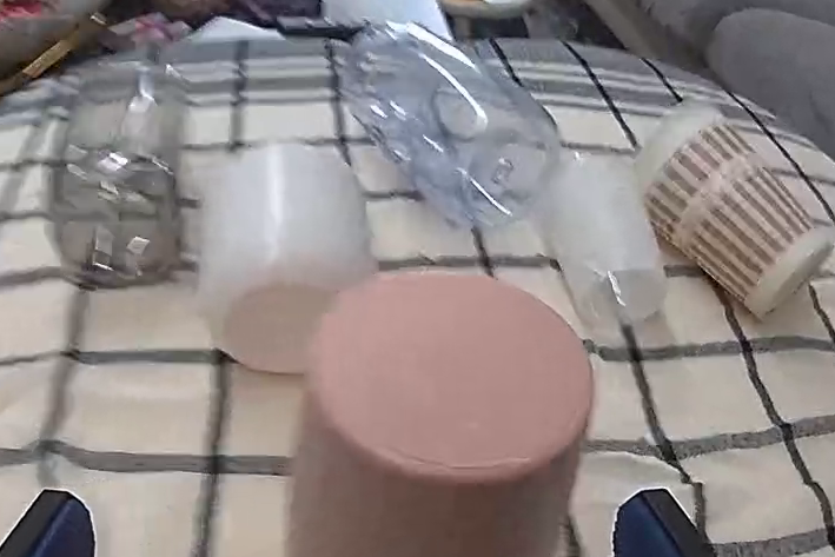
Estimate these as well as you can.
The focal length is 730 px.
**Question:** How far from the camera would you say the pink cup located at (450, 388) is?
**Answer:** about 0.134 meters

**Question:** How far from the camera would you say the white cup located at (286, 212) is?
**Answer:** about 0.253 meters

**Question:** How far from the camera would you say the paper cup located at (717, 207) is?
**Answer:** about 0.294 meters

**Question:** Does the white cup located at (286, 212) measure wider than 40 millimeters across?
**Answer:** yes

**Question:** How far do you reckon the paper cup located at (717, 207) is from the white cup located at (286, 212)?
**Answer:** about 0.191 meters

